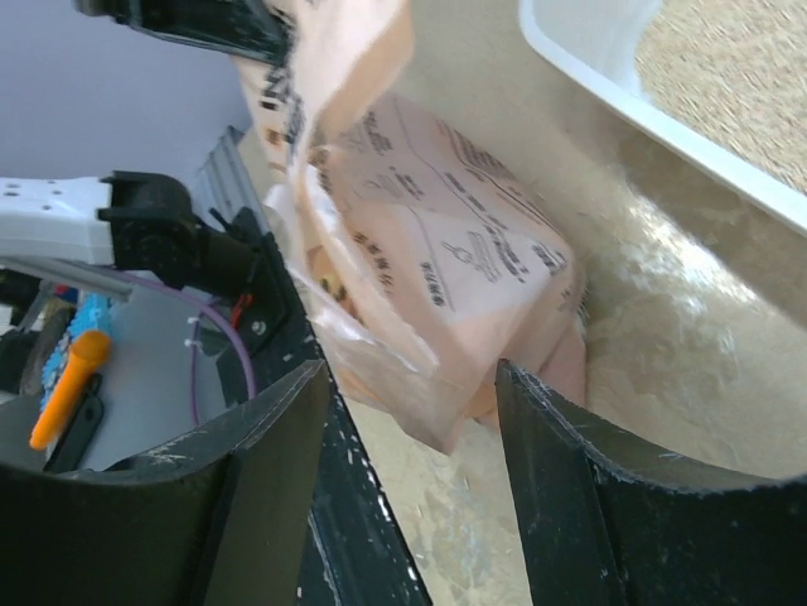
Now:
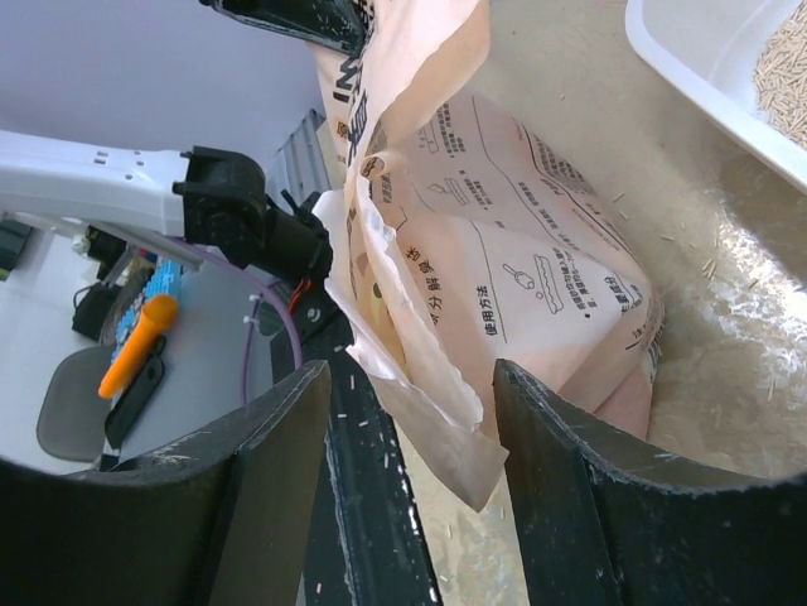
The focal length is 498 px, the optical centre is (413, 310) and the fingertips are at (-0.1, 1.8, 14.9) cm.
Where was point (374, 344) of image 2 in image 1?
[340, 312]
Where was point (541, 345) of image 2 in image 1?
[484, 310]
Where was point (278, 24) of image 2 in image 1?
[198, 39]
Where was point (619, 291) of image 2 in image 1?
[546, 257]
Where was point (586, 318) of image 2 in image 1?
[521, 283]
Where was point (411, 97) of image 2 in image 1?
[345, 96]
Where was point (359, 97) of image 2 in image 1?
[293, 101]
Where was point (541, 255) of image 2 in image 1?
[475, 232]
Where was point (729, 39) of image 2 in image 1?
[610, 33]
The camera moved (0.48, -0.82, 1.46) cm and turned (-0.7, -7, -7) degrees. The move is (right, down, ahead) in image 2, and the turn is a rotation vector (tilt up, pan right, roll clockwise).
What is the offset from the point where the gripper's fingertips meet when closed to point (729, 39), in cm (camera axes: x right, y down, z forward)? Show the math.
In image 1: (610, 33)
Lens distortion: small
Without the rotation = (610, 33) rotated by (0.7, 7, 7) degrees = (722, 39)
Parallax in x = 722 - 729 = -7 px, too small to triangulate
Depth by eye ≈ 26.7 cm
Right of the camera ≈ 17.2 cm
Down from the camera ≈ -14.8 cm
From the fingertips = (right, down, depth) - fingertips = (17.2, -14.8, 26.7) - (-0.1, 1.8, 14.9) = (17.3, -16.6, 11.8) cm
Between the fingers? no
